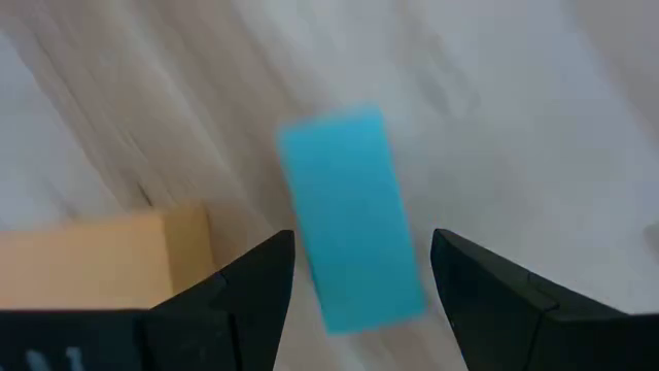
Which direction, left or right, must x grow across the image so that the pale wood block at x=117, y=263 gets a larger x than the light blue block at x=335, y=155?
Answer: left
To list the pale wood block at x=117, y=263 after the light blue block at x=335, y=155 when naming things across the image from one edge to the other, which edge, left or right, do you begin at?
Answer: right
